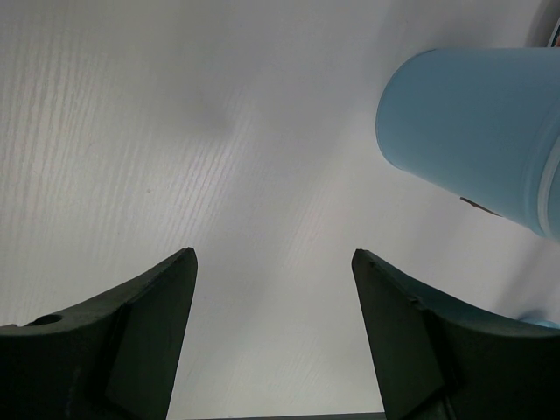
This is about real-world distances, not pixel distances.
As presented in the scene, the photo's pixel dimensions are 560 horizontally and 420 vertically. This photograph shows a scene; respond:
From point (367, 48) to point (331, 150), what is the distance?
0.269ft

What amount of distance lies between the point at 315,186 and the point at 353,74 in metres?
0.094

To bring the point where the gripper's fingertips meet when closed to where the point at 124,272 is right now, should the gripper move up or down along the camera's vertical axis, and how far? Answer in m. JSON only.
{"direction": "down", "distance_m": 0.027}

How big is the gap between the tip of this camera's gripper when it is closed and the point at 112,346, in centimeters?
8.3

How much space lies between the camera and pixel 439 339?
0.073 m

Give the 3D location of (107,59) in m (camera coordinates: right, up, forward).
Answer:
(-0.105, 0.093, 0.204)

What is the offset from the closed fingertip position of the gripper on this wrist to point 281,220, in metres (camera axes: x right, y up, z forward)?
(0.002, 0.013, 0.145)

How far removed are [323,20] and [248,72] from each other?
0.065m

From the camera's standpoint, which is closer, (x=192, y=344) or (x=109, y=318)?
(x=109, y=318)

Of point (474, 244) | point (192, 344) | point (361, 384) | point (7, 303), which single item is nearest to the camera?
point (7, 303)

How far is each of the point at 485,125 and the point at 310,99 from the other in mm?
120

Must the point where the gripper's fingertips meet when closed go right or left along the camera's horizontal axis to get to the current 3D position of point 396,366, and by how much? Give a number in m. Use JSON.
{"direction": "right", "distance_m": 0.036}

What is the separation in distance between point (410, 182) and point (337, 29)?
15.8cm

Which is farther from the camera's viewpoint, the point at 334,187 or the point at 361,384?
the point at 361,384

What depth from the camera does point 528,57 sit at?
193 millimetres

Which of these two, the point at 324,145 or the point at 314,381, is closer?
the point at 324,145

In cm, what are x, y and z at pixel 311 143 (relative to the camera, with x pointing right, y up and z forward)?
(2.4, 5.6, 27.4)

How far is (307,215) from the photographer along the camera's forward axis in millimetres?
302

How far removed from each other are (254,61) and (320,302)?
0.778 feet

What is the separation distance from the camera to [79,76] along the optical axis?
0.202m

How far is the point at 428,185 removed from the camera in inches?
13.37

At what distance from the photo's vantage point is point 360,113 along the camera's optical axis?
279 mm

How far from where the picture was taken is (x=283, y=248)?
308mm

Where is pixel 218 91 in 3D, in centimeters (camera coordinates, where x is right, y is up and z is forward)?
(-4.3, 8.4, 23.3)

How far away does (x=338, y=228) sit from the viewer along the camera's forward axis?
0.321 meters

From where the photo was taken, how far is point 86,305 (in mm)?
86

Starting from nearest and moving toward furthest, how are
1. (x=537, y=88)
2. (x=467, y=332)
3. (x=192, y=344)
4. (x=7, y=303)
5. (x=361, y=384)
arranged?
(x=467, y=332) < (x=537, y=88) < (x=7, y=303) < (x=192, y=344) < (x=361, y=384)
